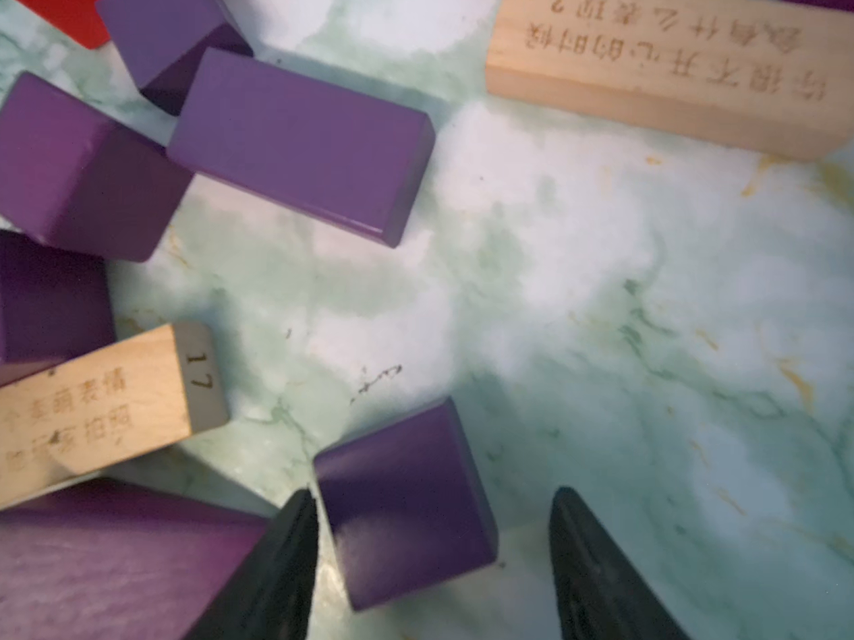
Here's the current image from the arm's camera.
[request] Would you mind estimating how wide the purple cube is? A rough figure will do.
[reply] About 0.03 metres
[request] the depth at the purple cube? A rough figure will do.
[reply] About 0.09 metres
